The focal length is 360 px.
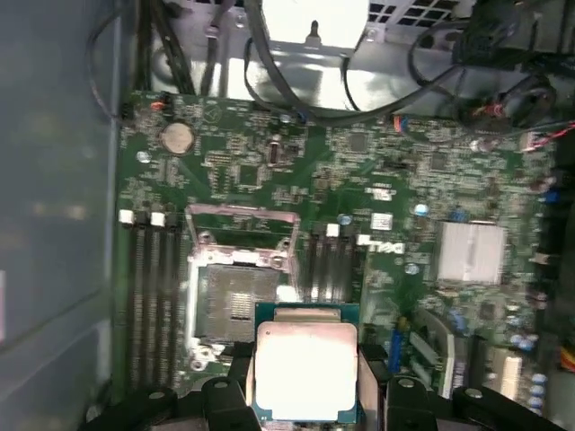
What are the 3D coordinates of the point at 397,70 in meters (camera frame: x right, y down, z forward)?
(0.081, -0.110, 0.260)

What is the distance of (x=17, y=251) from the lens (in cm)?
15.8

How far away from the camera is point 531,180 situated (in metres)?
0.257

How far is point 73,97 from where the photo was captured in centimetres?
19.0

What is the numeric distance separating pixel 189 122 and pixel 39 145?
9.8 cm

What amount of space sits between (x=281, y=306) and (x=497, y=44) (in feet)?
0.536

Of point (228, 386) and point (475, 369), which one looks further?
point (475, 369)

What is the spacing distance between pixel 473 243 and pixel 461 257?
13 mm

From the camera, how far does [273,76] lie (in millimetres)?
187

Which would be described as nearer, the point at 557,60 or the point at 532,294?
the point at 557,60

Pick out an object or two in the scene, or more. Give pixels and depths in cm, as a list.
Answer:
- open socket [235,301]: 25.3 cm
- cpu [305,371]: 14.5 cm
- motherboard [269,170]: 25.0 cm

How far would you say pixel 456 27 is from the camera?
236 mm

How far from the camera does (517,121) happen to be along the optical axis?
25.7cm

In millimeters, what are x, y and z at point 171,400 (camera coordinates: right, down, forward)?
(-33, 50, 99)

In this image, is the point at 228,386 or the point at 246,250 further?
the point at 246,250

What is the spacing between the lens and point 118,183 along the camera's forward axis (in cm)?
24.7

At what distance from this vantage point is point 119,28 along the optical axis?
23.1cm
